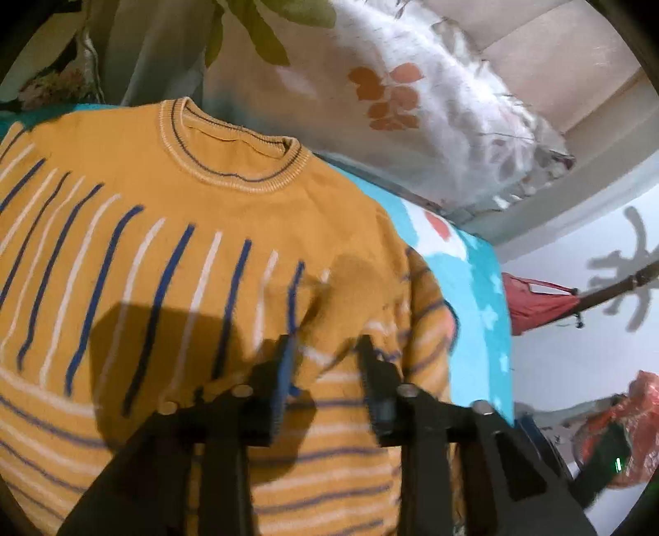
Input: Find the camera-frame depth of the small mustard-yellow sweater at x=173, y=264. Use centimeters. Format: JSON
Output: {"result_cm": 12.9}
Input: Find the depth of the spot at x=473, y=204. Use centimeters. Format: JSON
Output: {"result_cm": 38.3}
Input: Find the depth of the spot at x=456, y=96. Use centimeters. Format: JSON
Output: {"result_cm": 18.9}
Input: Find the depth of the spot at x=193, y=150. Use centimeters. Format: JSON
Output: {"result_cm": 15.9}
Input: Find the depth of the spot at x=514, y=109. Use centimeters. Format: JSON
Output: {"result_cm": 20.0}
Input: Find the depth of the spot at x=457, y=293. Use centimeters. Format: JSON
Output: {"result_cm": 31.6}
